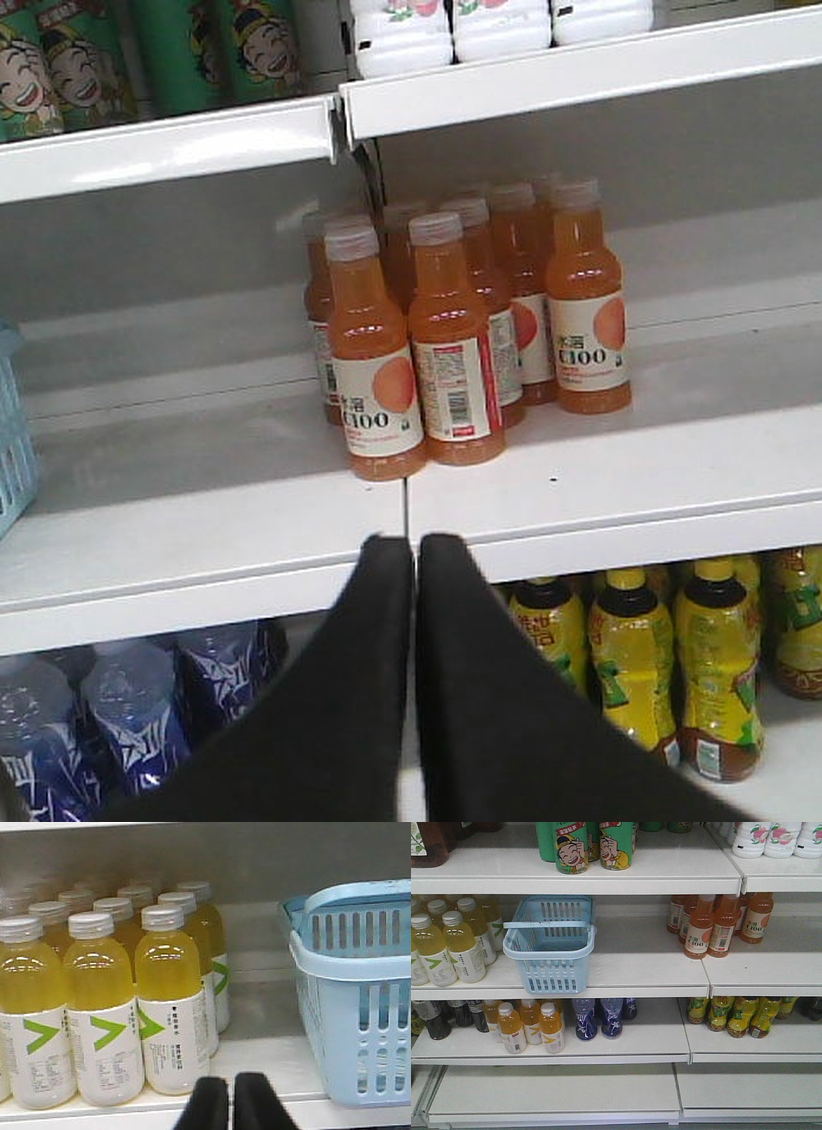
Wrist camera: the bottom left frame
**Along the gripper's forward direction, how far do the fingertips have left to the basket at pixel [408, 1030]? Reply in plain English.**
The approach depth from the fingertips to the basket at pixel [408, 1030] is about 34.4 cm.

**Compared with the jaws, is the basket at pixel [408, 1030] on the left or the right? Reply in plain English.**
The side of the gripper that the basket at pixel [408, 1030] is on is the right.

